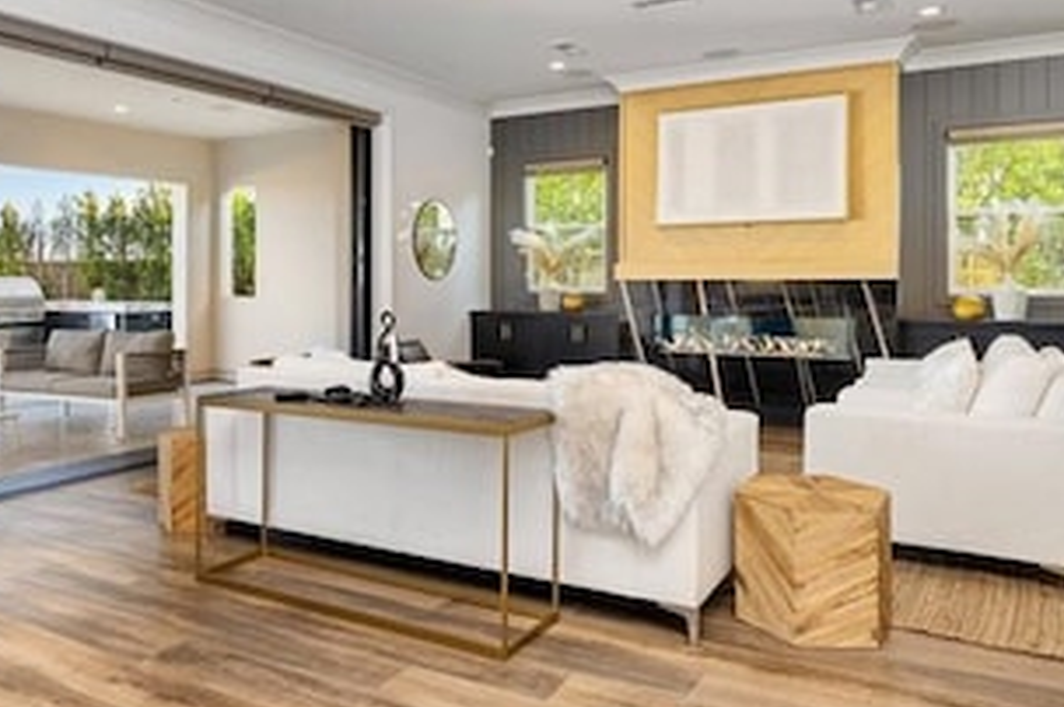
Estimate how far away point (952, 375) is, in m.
4.102
